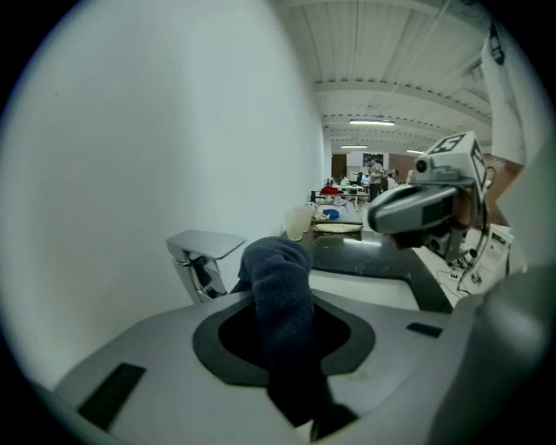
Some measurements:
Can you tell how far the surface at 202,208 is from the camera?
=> 8.8in.
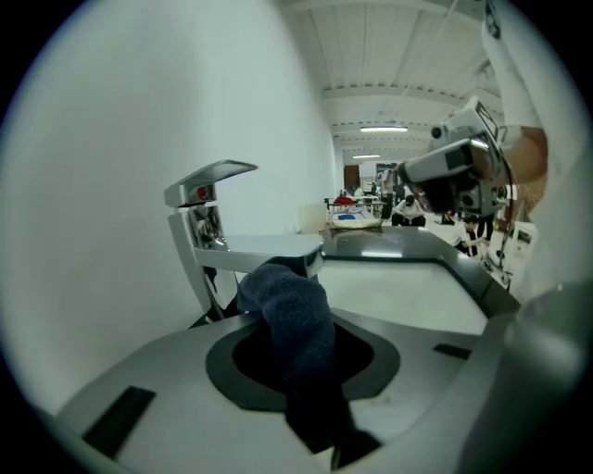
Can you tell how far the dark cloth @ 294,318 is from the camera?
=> 2.5in.
